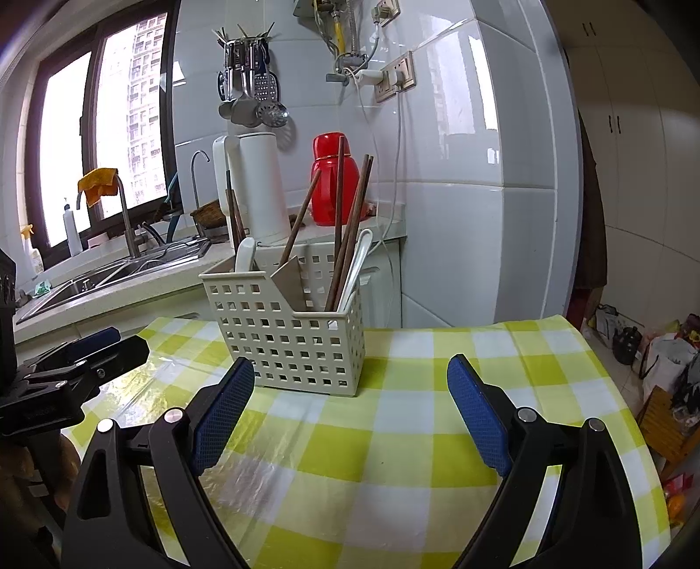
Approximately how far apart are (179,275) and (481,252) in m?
0.576

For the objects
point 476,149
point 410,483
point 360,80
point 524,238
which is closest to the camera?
point 410,483

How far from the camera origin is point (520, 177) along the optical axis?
1.144ft

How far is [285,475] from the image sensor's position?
0.184m

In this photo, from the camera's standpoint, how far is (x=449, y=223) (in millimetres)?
484

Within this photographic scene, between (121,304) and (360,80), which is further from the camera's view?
(360,80)

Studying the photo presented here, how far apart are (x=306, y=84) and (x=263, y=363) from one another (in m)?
0.911

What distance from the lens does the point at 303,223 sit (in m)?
0.698

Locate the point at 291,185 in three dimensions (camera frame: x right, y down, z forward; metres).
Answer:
(-0.204, -0.354, 0.856)

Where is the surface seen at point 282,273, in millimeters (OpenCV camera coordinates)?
(-68, -15, 259)

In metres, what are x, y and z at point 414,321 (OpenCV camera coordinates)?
(0.167, 0.084, 0.700)

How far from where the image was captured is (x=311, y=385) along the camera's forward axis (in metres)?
0.270

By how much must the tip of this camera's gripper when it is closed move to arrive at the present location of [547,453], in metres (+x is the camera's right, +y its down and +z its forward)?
(0.056, 0.011, -0.078)

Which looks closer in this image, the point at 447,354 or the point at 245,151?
the point at 447,354

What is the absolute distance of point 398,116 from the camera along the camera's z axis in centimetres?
50.1

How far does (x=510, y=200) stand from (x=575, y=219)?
18.4cm

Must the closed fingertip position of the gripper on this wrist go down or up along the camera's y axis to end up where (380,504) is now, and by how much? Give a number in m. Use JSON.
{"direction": "down", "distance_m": 0.125}

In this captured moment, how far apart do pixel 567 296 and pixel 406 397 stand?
1.470 ft

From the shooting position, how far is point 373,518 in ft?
0.473

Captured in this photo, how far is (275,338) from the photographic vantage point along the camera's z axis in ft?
0.818

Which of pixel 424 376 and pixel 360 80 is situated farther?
pixel 360 80

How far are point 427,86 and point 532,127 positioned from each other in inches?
8.37

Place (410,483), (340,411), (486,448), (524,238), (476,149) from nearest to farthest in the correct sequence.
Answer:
(486,448), (410,483), (340,411), (476,149), (524,238)

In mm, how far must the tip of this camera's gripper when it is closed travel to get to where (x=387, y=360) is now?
202

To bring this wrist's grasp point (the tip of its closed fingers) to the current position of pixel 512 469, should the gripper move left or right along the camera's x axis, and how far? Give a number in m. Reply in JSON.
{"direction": "right", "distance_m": 0.042}

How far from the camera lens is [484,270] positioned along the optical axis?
0.427 meters

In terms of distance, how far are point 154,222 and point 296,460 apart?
1116 mm
